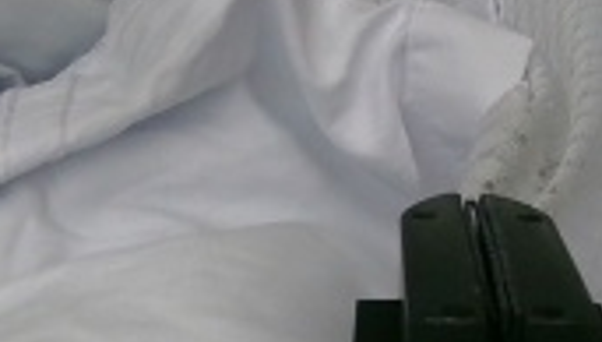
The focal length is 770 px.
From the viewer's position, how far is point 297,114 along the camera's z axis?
0.562 ft

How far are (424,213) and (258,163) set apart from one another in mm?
80

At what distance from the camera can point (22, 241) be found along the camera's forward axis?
17.1 cm

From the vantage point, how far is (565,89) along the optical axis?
235mm

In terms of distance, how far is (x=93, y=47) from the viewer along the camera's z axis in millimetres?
187

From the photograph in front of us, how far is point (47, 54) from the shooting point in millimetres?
184

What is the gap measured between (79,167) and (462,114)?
0.085m

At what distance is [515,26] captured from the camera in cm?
25.5

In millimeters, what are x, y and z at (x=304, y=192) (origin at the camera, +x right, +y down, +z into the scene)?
(1, 5, 173)

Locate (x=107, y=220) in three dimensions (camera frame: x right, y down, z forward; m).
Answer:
(-0.041, 0.011, 0.173)

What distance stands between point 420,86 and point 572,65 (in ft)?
0.327

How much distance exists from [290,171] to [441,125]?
0.115ft

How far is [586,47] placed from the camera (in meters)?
0.246

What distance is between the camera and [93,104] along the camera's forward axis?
0.566 feet

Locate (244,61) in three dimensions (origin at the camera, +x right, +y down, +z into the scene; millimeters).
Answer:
(-12, -24, 175)

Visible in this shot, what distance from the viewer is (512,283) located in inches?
3.17
